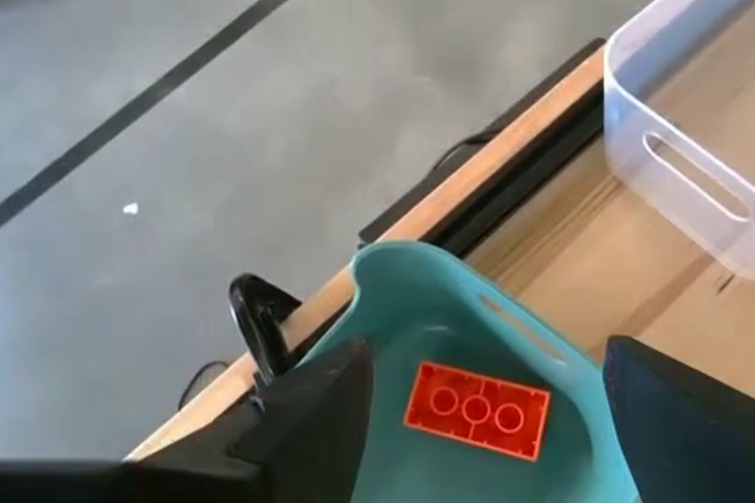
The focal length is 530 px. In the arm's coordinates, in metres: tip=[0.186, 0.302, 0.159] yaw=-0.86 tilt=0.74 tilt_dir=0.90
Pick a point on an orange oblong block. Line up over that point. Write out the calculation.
Orange oblong block: pixel (482, 411)
Where the gripper would land: (530, 425)
Offset right in the picture: about -0.023 m
Offset up in the picture: about 0.008 m
Picture right, in the arm's axes = (cos(yaw), sin(yaw)) = (cos(-0.86), sin(-0.86)) = (0.652, -0.758)
Picture up, in the arm's axes = (-sin(yaw), cos(yaw)) = (0.758, 0.652)
Move = offset right * picture right + offset up * picture up = -0.023 * (0.652, -0.758) + 0.008 * (0.758, 0.652) = (-0.009, 0.023) m
Goal = tip + move = (0.186, 0.302) + (-0.009, 0.023) = (0.177, 0.325) m
Length of the move = sqrt((-0.009)^2 + 0.023^2) = 0.025 m
Lined up already (within 0.02 m)? 0.025 >= 0.02, so no
